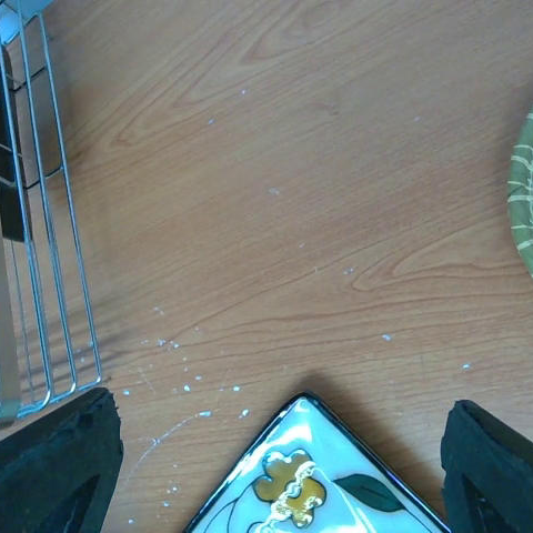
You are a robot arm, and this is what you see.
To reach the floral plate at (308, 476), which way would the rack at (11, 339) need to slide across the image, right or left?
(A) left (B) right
B

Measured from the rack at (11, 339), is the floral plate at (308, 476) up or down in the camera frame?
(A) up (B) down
B

